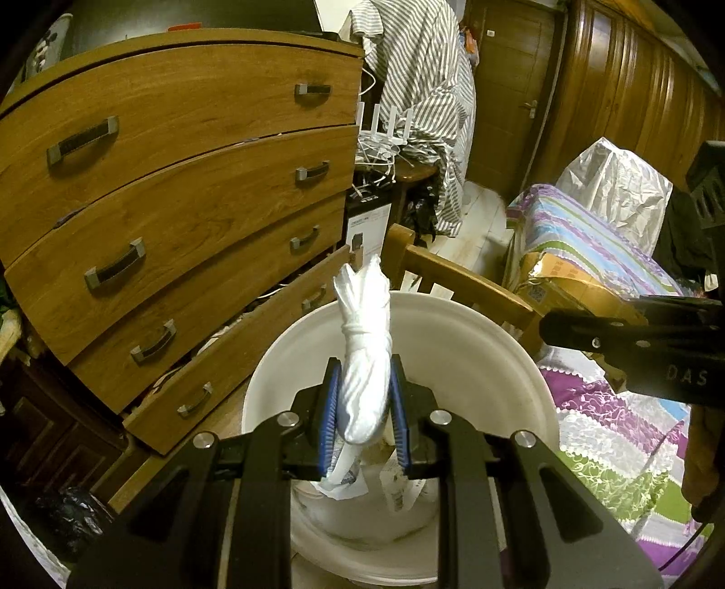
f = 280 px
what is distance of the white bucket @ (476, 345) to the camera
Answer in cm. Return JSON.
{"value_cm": 26.3}
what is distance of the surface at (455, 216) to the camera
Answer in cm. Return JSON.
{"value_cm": 138.0}
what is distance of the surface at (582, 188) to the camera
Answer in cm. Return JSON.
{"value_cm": 120.9}
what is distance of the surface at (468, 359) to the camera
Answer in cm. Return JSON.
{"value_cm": 27.3}
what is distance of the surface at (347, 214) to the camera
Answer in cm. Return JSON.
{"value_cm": 81.8}
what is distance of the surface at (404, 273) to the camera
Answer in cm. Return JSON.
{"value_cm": 37.6}
